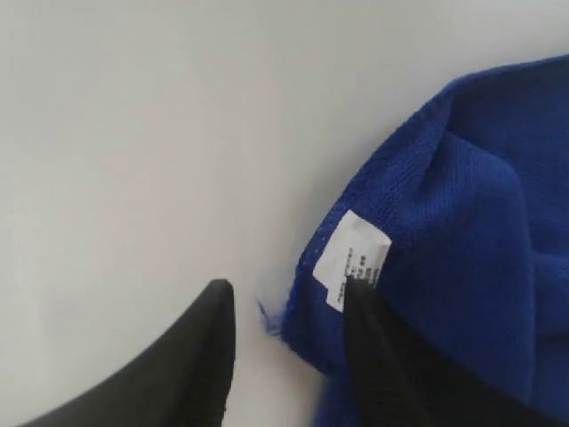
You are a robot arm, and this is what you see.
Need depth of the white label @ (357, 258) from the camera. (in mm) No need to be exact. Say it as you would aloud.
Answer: One hundred forty-seven millimetres.
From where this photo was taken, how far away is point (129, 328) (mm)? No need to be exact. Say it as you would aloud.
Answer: One hundred forty-five millimetres.
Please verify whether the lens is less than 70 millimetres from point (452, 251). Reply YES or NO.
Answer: NO.
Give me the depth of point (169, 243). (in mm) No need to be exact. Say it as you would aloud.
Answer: One hundred fifty millimetres.
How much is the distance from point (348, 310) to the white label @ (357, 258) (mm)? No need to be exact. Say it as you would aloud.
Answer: Thirty-eight millimetres.
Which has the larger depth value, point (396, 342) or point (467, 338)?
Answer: Point (467, 338).
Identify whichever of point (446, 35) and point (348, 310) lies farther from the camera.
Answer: Point (446, 35).
